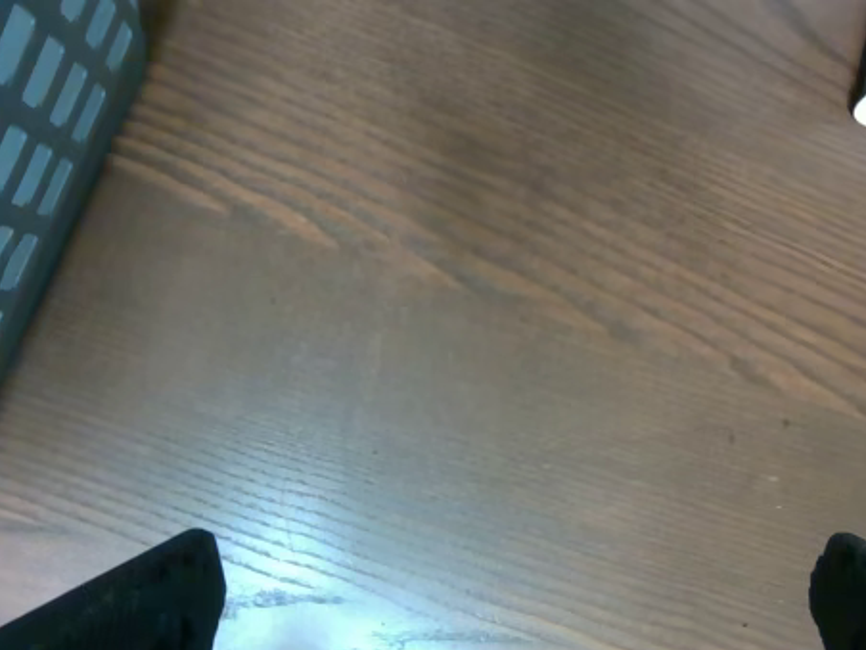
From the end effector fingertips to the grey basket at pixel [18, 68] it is 9.8 in.
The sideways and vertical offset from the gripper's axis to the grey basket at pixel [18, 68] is 6.9 in to the left and 2.6 in up.
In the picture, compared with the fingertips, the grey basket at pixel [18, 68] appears higher.
